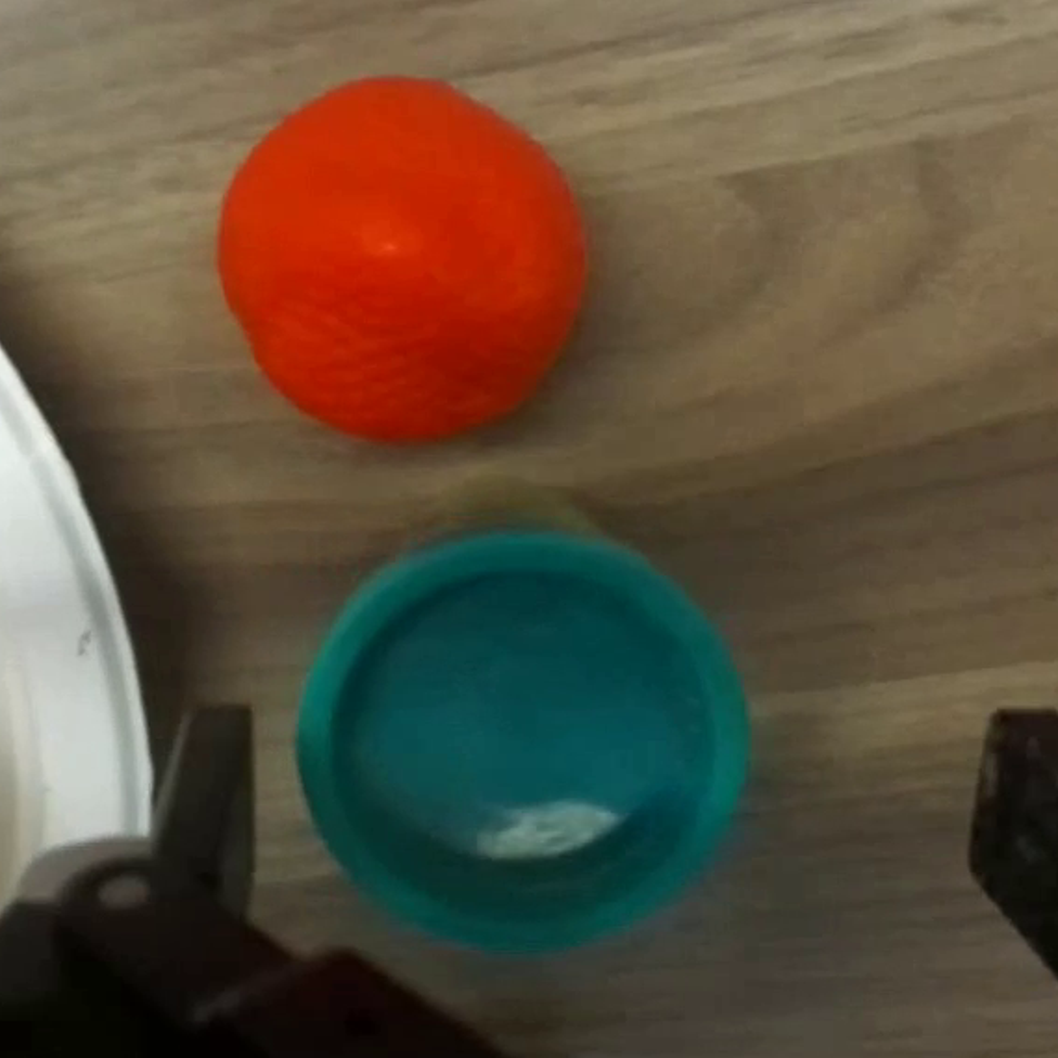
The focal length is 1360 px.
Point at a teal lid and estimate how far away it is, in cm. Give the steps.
Position in the image: (528, 739)
Endpoints: (297, 741), (748, 741)
Size in pixels = 748 - 297 = 451 px
True size ≈ 5.2 cm
Distance = focal length * true size / size in pixels = 1360 * 5.2 / 451 = 15.7 cm
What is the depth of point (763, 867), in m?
0.22
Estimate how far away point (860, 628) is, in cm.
20.3
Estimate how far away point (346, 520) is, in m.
0.20
